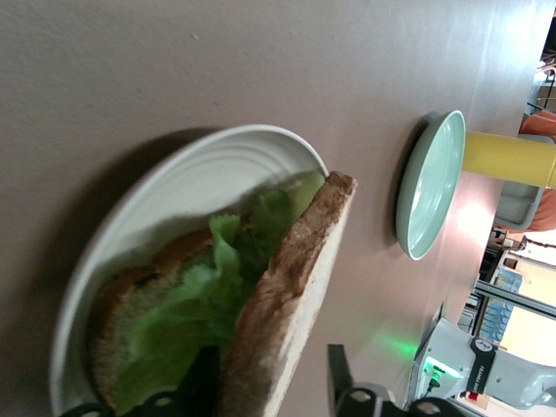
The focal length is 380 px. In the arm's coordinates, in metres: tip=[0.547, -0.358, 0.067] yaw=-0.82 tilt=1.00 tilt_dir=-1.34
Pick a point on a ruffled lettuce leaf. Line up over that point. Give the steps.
Ruffled lettuce leaf: at (212, 292)
Spot straight below the gripper: (196, 317)
Offset right in the image ≈ 0.012 m
Offset up in the image ≈ 0.008 m
Image right, in the arm's axes = (cos(yaw), sin(yaw)) = (cos(-0.82), sin(-0.82)) = (0.682, -0.731)
Image up, in the arm's axes = (-sin(yaw), cos(yaw)) = (0.731, 0.682)
Move = offset right × image right + offset up × image up = 0.012 × (0.682, -0.731) + 0.008 × (0.731, 0.682) = (0.014, -0.003) m
Goal = tip + move = (0.547, -0.358) + (0.014, -0.003) = (0.561, -0.361) m
Length of the move = √(0.014² + (-0.003)²) = 0.014 m
Lined up before moving (within 0.02 m)? 0.014 < 0.02, so yes
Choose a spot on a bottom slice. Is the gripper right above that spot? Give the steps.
Bottom slice: at (115, 301)
Spot straight below the gripper: (196, 317)
Offset right in the image ≈ -0.031 m
Offset up in the image ≈ 0.027 m
Image right, in the arm's axes = (cos(yaw), sin(yaw)) = (cos(-0.82), sin(-0.82)) = (0.682, -0.731)
Image up, in the arm's axes = (-sin(yaw), cos(yaw)) = (0.731, 0.682)
Move = offset right × image right + offset up × image up = -0.031 × (0.682, -0.731) + 0.027 × (0.731, 0.682) = (-0.001, 0.041) m
Goal = tip + move = (0.547, -0.358) + (-0.001, 0.041) = (0.546, -0.317) m
Length of the move = √((-0.001)² + 0.041²) = 0.041 m
Lined up (within 0.02 m)? 0.041 ≥ 0.02, so no
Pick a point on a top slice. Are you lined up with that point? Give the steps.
Top slice: at (300, 257)
Spot straight below the gripper: (196, 317)
Offset right in the image ≈ 0.022 m
Offset up in the image ≈ 0.044 m
Image right, in the arm's axes = (cos(yaw), sin(yaw)) = (cos(-0.82), sin(-0.82)) = (0.682, -0.731)
Image up, in the arm's axes = (-sin(yaw), cos(yaw)) = (0.731, 0.682)
Move = offset right × image right + offset up × image up = 0.022 × (0.682, -0.731) + 0.044 × (0.731, 0.682) = (0.047, 0.014) m
Goal = tip + move = (0.547, -0.358) + (0.047, 0.014) = (0.594, -0.344) m
Length of the move = √(0.047² + 0.014²) = 0.049 m
Lined up (within 0.02 m)? 0.049 ≥ 0.02, so no
